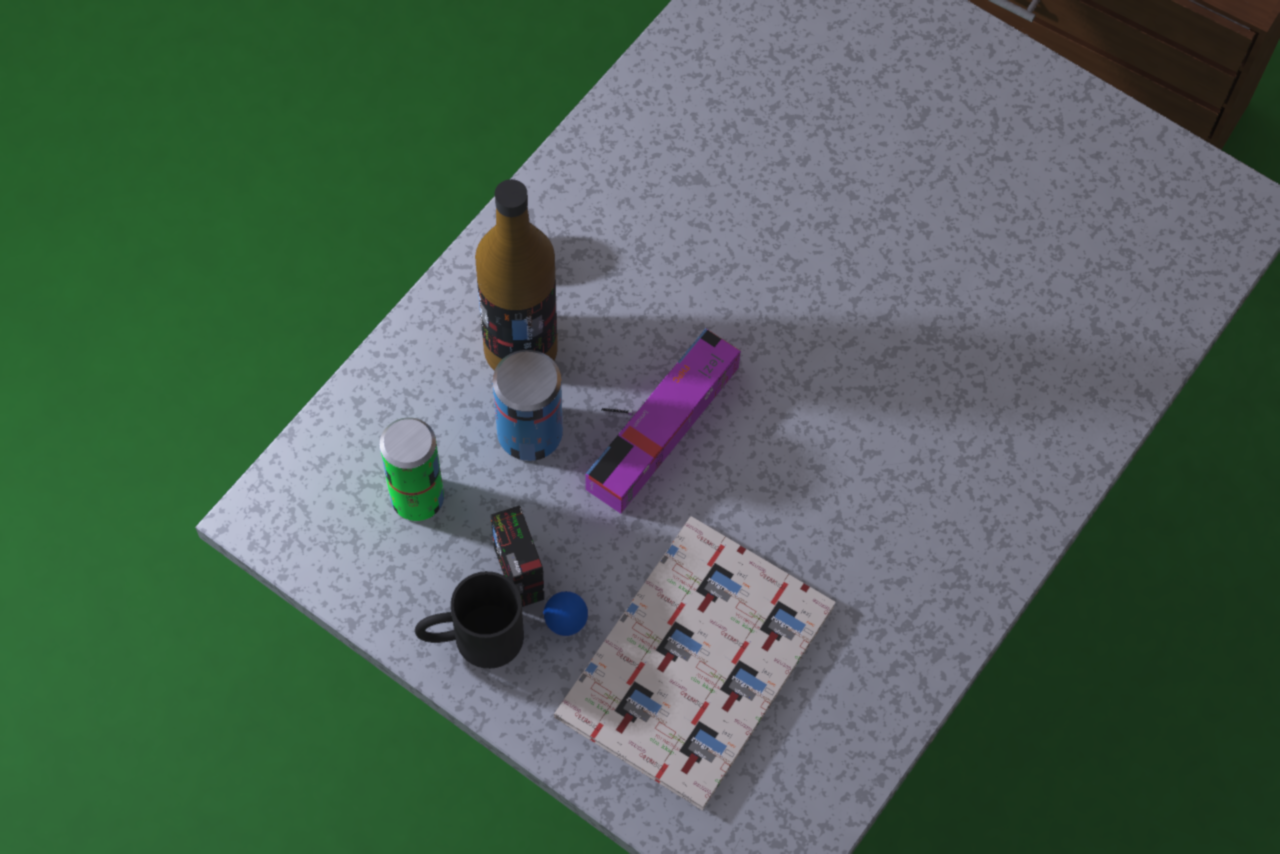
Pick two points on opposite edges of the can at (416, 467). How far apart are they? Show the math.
Physical size: about 5.2 cm
Edge pixels: (385, 473), (439, 464)
Size in pixels = sqrt((439 - 385)^2 + (473 - 464)^2) = 55 px
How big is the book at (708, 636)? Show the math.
Physical size: about 24.5 cm
Edge pixels: (627, 763), (760, 557)
Size in pixels = sqrt((760 - 627)^2 + (763 - 557)^2) = 245 px
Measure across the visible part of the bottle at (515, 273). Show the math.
Physical size: about 7.3 cm
Edge pixels: (477, 277), (554, 270)
Size in pixels = sqrt((554 - 477)^2 + (277 - 270)^2) = 77 px
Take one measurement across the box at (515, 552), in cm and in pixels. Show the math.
Physical size: about 9.8 cm
Edge pixels: (501, 511), (534, 602)
Size in pixels = sqrt((534 - 501)^2 + (602 - 511)^2) = 97 px
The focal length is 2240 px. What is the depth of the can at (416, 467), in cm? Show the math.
Depth = focal length * physical size / size in pixels = 2240 * 5.2 / 55 = 211.8 cm
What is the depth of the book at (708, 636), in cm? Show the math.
Depth = focal length * physical size / size in pixels = 2240 * 24.5 / 245 = 224.0 cm
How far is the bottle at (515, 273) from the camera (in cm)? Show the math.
Depth = focal length * physical size / size in pixels = 2240 * 7.3 / 77 = 212.4 cm
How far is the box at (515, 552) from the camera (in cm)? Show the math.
Depth = focal length * physical size / size in pixels = 2240 * 9.8 / 97 = 226.3 cm
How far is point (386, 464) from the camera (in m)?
2.106
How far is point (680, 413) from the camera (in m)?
2.222
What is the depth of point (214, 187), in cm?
309.5
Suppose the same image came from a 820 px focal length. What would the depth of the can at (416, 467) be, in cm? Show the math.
Depth = focal length * physical size / size in pixels = 820 * 5.2 / 55 = 77.5 cm
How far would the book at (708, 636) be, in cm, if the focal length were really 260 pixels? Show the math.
Depth = focal length * physical size / size in pixels = 260 * 24.5 / 245 = 26.0 cm
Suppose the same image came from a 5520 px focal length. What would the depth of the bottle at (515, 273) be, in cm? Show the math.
Depth = focal length * physical size / size in pixels = 5520 * 7.3 / 77 = 523.3 cm
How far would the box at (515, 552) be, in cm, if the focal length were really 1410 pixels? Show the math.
Depth = focal length * physical size / size in pixels = 1410 * 9.8 / 97 = 142.5 cm
